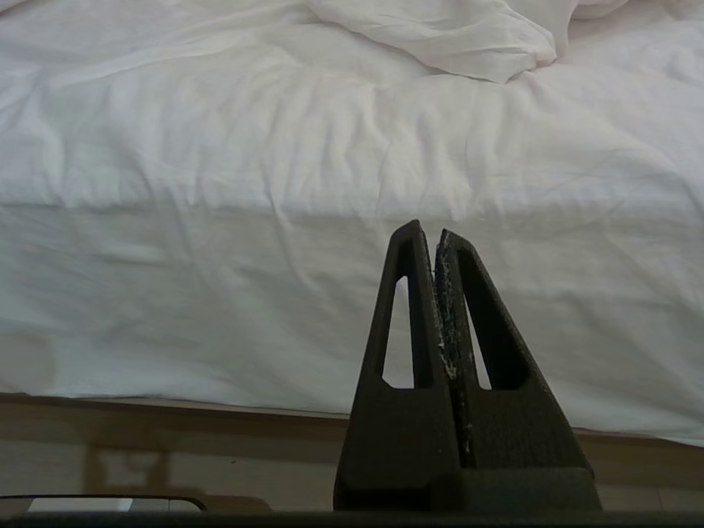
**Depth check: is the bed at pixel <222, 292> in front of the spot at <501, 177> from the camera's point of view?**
no

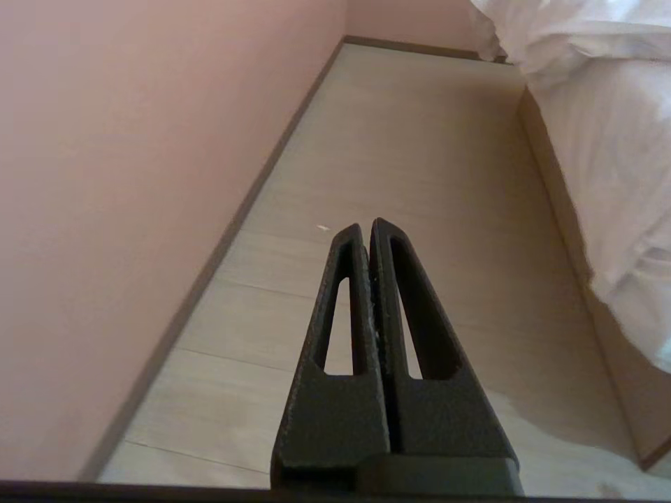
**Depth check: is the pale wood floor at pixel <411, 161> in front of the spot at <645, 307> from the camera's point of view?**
no

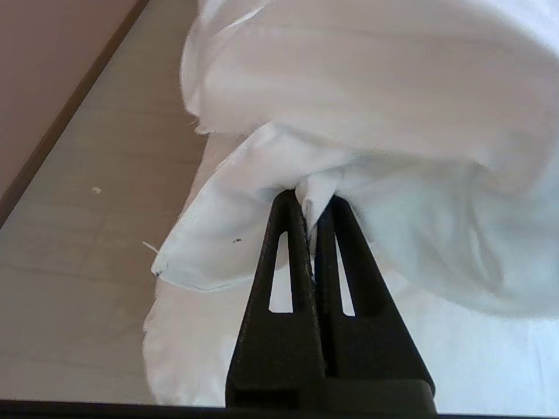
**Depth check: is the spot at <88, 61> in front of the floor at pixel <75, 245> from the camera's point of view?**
no

